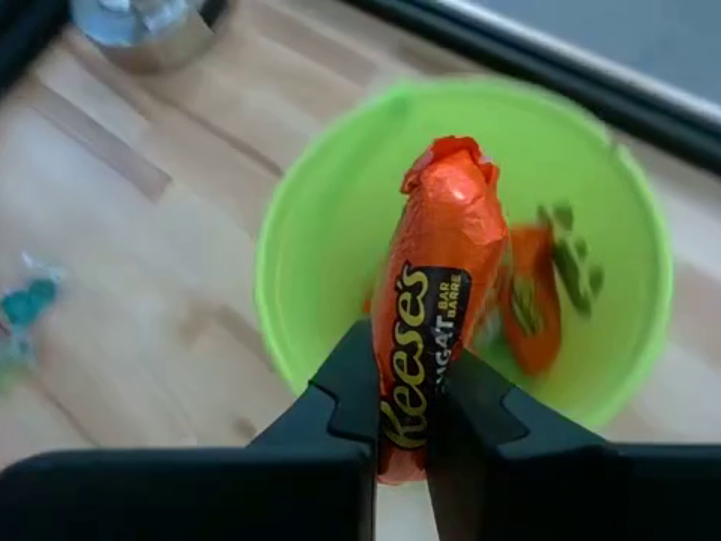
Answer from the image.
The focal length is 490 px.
Prompt: camera to the packet @ (433,322) distance pls
(a) 227 millimeters
(b) 160 millimeters
(c) 79 millimeters
(d) 112 millimeters
Response: (c) 79 millimeters

Prompt: Can you tell how far the spot at (63,397) is from the camera?
(a) 3044 millimeters
(b) 322 millimeters
(c) 1440 millimeters
(d) 681 millimeters
Response: (b) 322 millimeters

Prompt: How far is it from the packet @ (433,322) over to the cup @ (337,226)?
(a) 159 millimeters
(b) 84 millimeters
(c) 302 millimeters
(d) 571 millimeters
Response: (a) 159 millimeters

Prompt: Relative to the camera, is the spot at (416,217) farther off than the cup @ (337,226)?
(a) Yes
(b) No
Response: (b) No

Prompt: Which sits further from the lens, the spot at (17,169) or the spot at (96,335)?
(a) the spot at (96,335)
(b) the spot at (17,169)
Response: (b) the spot at (17,169)

Prompt: the depth at the spot at (205,226)?
(a) 338 millimeters
(b) 121 millimeters
(c) 202 millimeters
(d) 565 millimeters
Response: (a) 338 millimeters

